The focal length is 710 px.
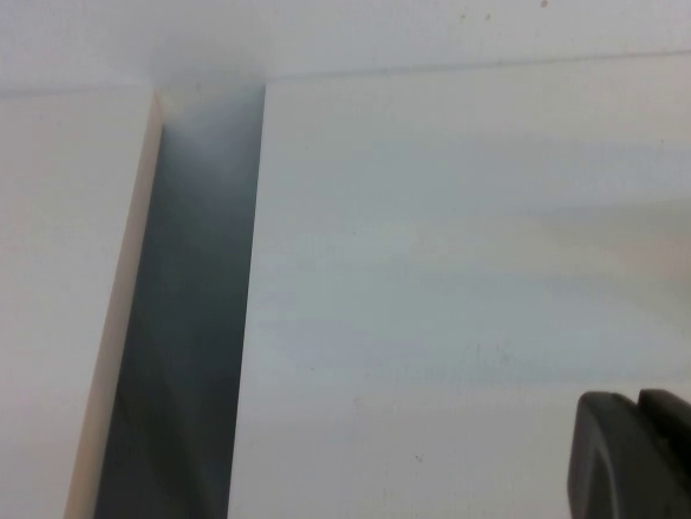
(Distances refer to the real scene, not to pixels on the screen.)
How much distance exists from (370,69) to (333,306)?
0.894 feet

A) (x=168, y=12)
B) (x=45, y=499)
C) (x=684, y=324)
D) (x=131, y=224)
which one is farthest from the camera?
(x=168, y=12)

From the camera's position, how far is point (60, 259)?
42.3 cm

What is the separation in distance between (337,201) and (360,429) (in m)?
0.180

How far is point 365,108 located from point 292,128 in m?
0.060

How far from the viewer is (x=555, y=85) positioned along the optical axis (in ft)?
1.829

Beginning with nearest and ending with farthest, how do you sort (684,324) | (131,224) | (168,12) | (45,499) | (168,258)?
(45,499) < (684,324) < (131,224) < (168,12) < (168,258)

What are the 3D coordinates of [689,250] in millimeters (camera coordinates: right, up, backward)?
(190, 5, -397)

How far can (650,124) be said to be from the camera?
1.653 feet

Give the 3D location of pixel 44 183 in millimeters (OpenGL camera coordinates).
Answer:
(-203, 51, -486)

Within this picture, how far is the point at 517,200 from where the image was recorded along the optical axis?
1.454ft

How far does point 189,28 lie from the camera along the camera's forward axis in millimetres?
558

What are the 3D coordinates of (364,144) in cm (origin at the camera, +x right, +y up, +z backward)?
(1.3, 8.2, -50.7)

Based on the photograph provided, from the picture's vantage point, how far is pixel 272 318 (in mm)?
374

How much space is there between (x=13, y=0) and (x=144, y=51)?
0.099 metres

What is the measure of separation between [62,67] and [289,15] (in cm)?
18.7

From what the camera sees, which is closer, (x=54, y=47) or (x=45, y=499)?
(x=45, y=499)

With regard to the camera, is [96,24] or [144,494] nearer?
[96,24]

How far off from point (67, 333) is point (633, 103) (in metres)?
0.417

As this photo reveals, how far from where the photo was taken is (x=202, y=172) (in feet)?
2.057

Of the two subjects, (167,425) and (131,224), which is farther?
(167,425)

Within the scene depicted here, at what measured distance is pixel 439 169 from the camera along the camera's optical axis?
0.476m

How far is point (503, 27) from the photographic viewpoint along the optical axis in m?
0.562
